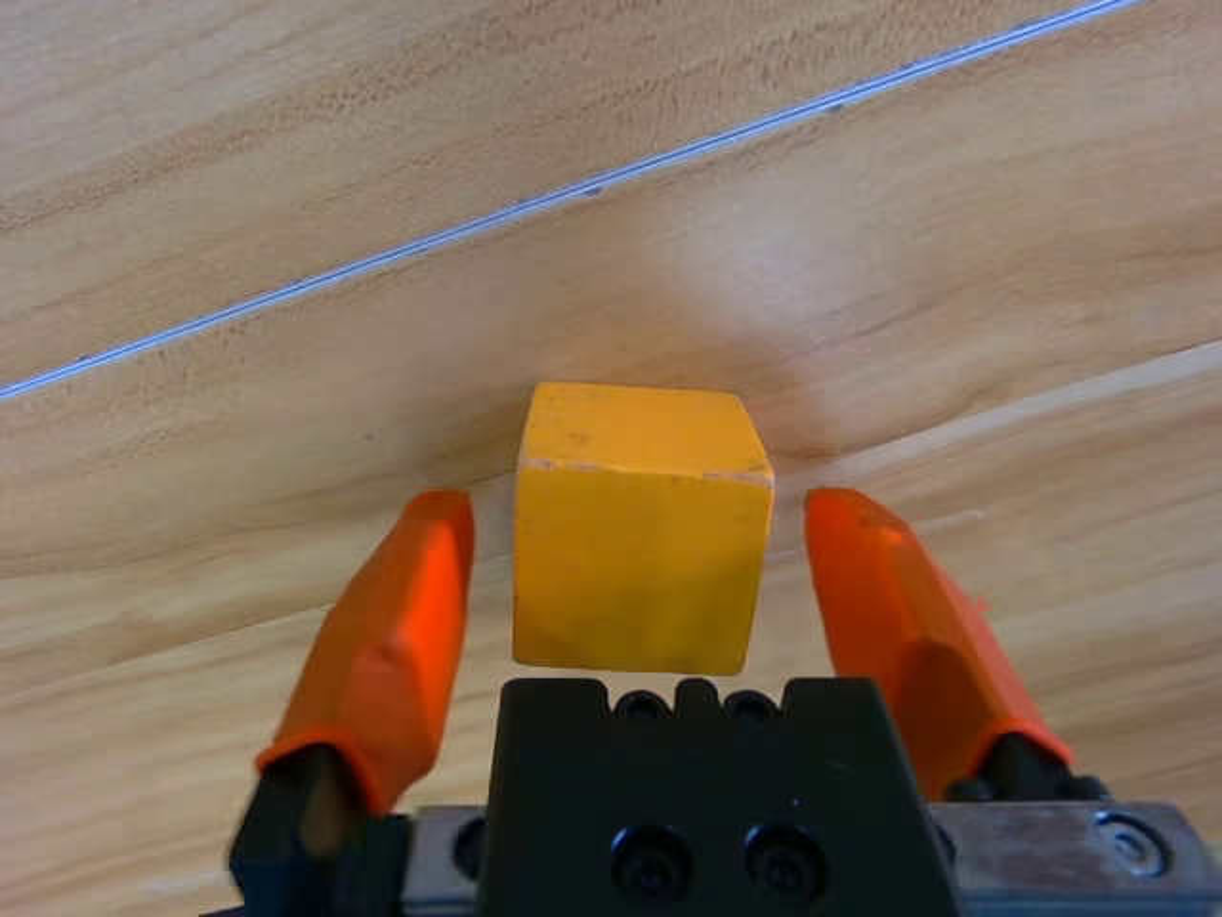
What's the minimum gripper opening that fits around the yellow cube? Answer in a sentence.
The real-world width of the yellow cube is close to 3.9 cm.

